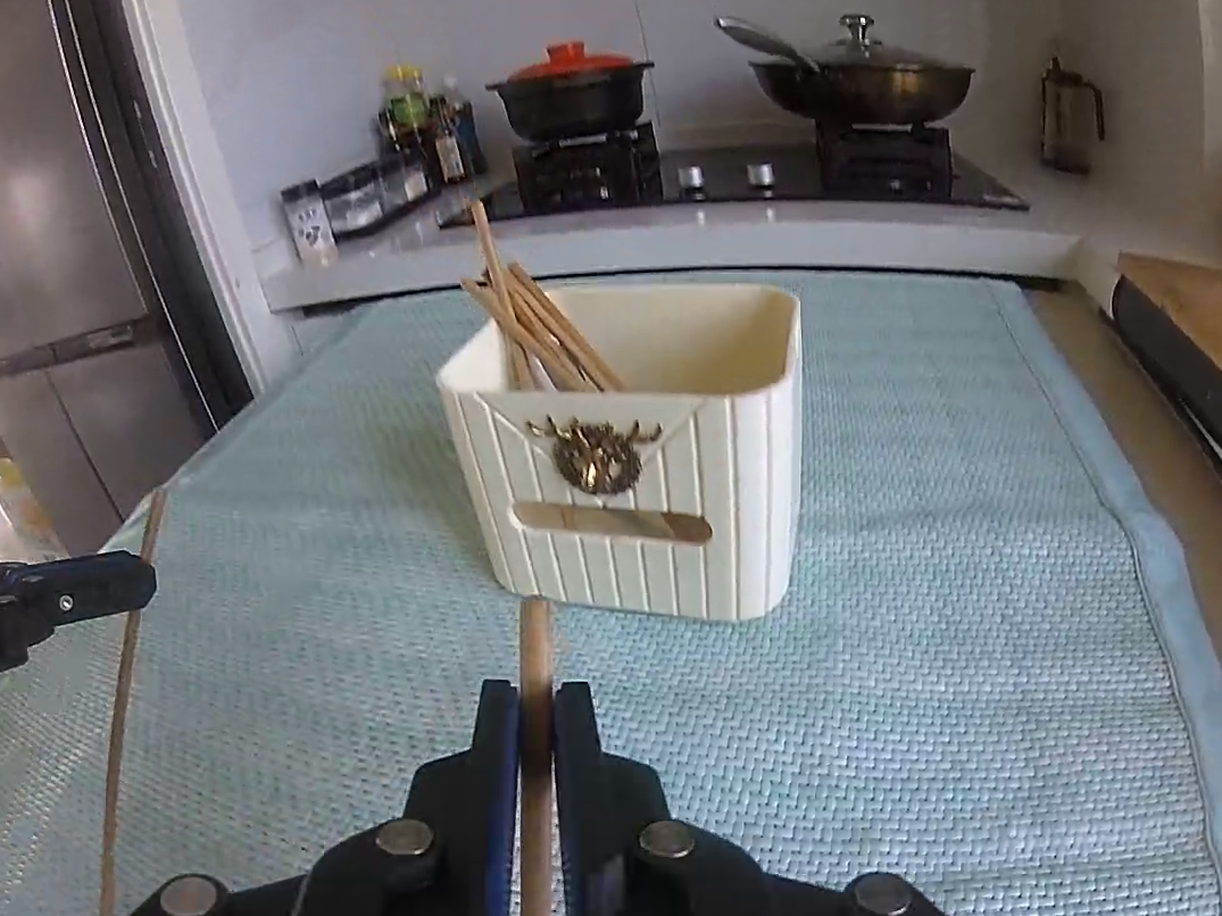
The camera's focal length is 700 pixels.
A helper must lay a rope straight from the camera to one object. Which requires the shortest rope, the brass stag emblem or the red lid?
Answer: the brass stag emblem
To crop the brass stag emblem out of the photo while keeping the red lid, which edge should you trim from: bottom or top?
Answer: bottom
